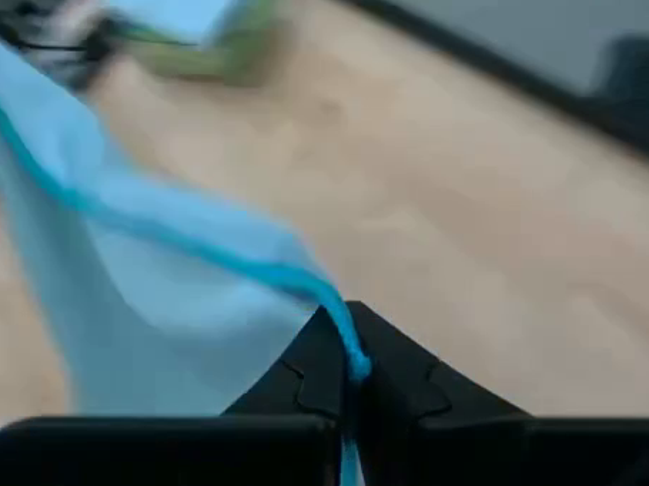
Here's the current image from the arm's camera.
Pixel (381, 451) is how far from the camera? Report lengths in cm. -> 7.4 centimeters
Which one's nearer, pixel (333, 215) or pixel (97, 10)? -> Pixel (333, 215)
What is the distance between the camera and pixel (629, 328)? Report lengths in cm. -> 38.1 centimeters
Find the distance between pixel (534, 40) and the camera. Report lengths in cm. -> 47.8 centimeters
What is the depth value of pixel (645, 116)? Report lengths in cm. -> 42.1 centimeters
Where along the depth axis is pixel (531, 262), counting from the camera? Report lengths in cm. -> 41.9 centimeters
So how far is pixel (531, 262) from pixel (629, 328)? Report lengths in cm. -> 8.7 centimeters
